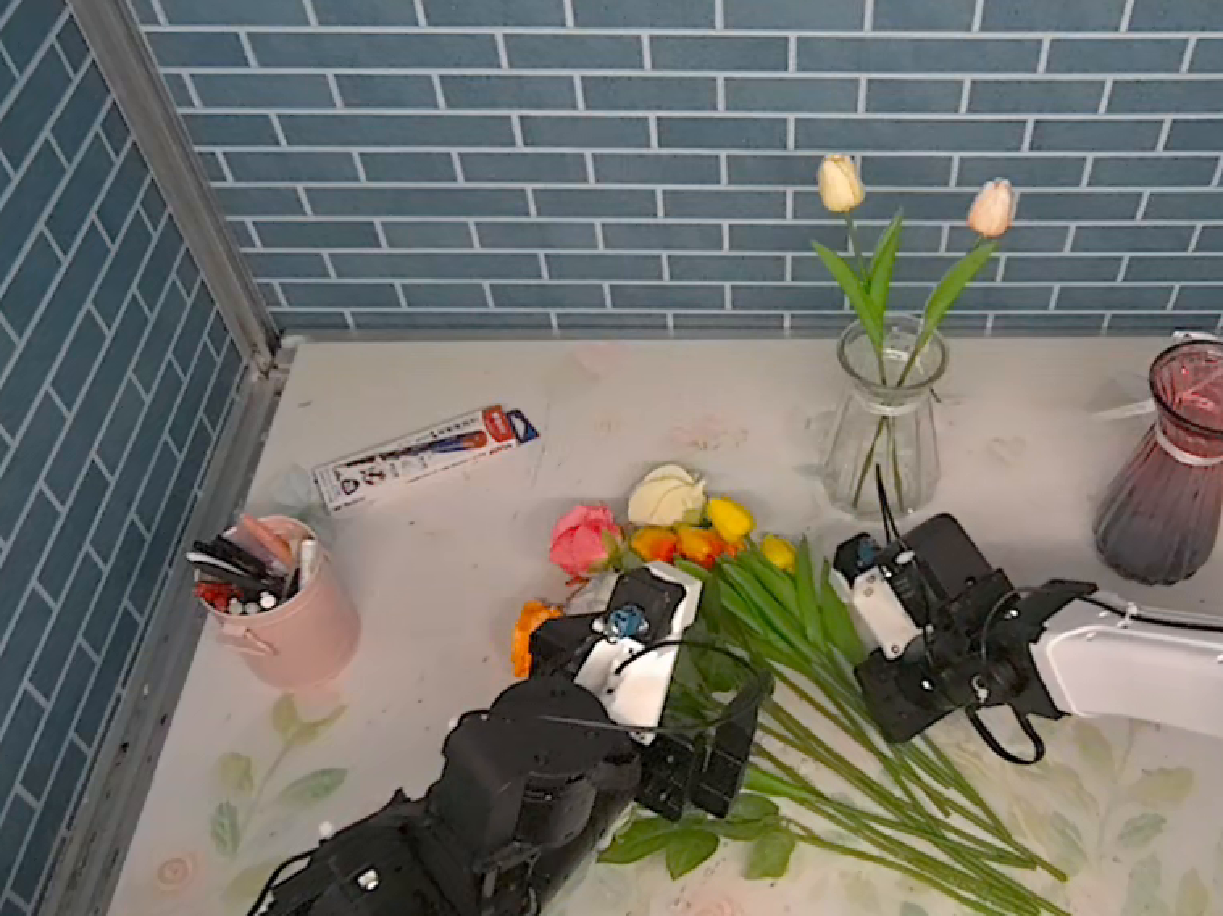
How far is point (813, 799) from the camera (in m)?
0.908
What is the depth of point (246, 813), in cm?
91.0
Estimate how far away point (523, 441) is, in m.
1.141
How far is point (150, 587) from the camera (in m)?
1.076
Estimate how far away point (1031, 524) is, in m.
1.080
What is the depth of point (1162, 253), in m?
1.189
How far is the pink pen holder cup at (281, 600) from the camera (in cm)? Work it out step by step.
Edge pixels: (229, 644), (333, 557)
Physical size: about 9.8 cm
Apparent size = sqrt((333 - 229)^2 + (644 - 557)^2) = 136 px
Focal length: about 1190 px
Distance from the camera = focal length * physical size / apparent size = 1190 * 9.8 / 136 = 85.8 cm
